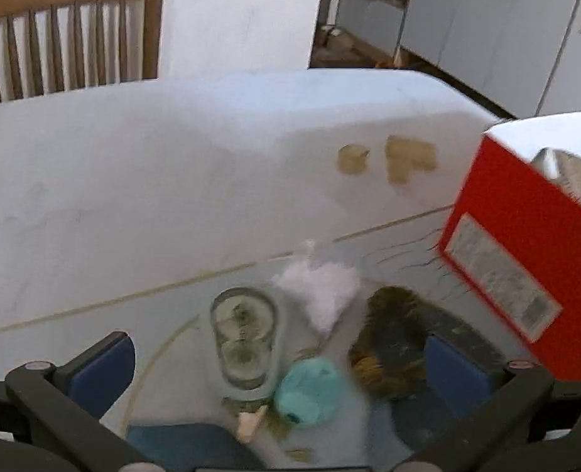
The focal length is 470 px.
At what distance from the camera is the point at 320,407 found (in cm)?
23.1

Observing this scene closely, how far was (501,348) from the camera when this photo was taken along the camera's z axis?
11.60 inches

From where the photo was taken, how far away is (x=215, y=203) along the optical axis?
0.362 metres

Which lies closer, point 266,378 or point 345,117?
point 266,378

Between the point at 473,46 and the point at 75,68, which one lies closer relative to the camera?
the point at 75,68

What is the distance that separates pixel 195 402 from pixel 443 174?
1.077 feet

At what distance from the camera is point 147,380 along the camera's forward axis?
0.242m

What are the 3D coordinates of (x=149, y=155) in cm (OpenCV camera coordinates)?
(-12.3, -7.0, 39.6)

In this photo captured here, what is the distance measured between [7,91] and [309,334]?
101.9 centimetres

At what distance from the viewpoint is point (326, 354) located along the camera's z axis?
10.77 inches

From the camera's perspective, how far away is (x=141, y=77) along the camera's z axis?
107.5cm

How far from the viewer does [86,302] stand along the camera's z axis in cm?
27.3

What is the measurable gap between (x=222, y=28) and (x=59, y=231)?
1056 millimetres

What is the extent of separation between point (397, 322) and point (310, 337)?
5.8 cm

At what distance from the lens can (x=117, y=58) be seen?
3.401 feet

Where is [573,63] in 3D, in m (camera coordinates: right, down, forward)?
(1.255, -0.752, 1.704)

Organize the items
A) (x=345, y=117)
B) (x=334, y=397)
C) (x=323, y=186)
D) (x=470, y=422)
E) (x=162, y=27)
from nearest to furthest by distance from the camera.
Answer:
(x=470, y=422), (x=334, y=397), (x=323, y=186), (x=345, y=117), (x=162, y=27)

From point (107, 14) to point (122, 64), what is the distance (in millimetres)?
132

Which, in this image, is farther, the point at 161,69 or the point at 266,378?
the point at 161,69

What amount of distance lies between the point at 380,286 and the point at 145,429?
18.4 centimetres

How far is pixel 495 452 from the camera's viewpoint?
0.068 m

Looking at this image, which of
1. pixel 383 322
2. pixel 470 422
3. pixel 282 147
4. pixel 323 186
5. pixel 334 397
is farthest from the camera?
pixel 282 147

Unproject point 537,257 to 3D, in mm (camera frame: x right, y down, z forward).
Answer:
(161, 15, 275)
